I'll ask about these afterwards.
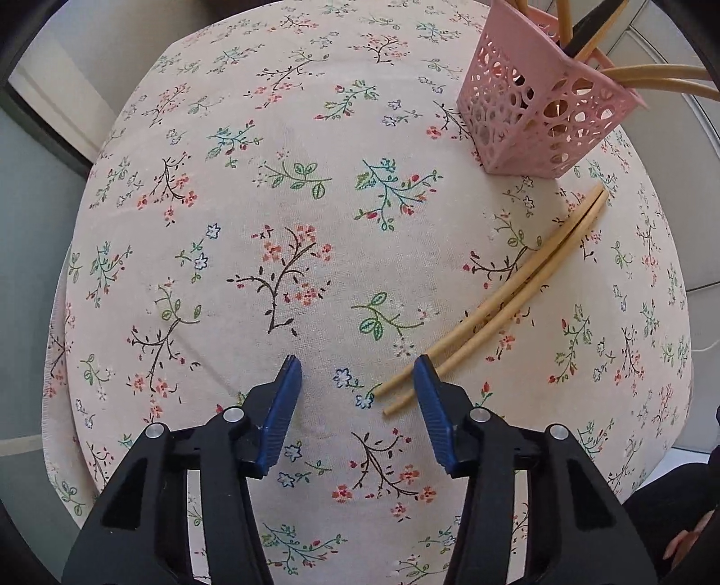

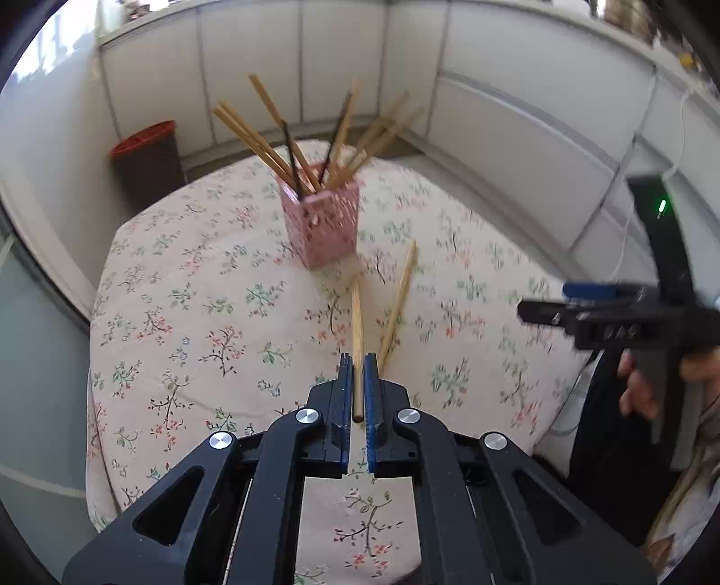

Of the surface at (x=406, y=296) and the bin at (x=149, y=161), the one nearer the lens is the surface at (x=406, y=296).
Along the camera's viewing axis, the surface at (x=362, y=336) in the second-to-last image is 131 millimetres out.
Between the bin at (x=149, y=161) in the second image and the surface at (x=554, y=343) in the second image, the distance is 1099 millimetres.
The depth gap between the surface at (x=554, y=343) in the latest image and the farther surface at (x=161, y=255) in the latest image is 56 millimetres.
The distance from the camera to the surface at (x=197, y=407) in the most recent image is 212 millimetres.
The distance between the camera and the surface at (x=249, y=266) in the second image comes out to 320 millimetres.
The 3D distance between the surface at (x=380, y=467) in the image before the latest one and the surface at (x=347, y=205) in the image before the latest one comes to 137 millimetres.
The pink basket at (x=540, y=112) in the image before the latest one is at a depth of 90 millimetres.
